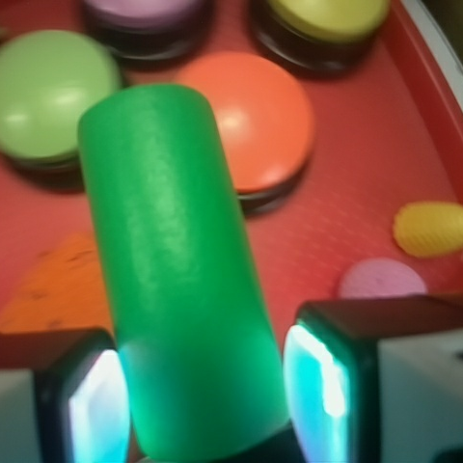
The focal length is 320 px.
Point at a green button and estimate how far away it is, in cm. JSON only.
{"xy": [43, 92], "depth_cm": 14.9}
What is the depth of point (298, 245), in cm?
18.6
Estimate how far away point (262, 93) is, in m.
0.155
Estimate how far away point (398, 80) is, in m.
0.201
